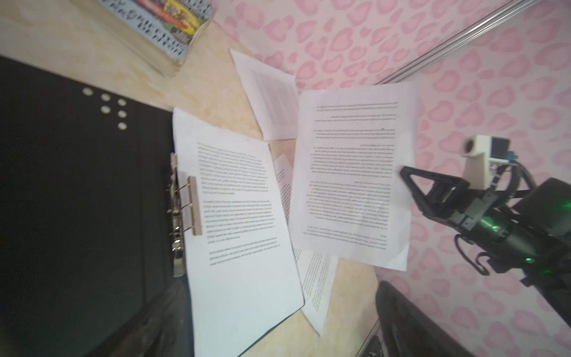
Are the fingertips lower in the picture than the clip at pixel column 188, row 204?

yes

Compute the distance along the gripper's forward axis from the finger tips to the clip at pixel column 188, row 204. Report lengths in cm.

13.9

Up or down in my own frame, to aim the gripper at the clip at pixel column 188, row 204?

down

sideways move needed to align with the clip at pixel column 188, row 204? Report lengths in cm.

left: 10.6

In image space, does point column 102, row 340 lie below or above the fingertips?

below

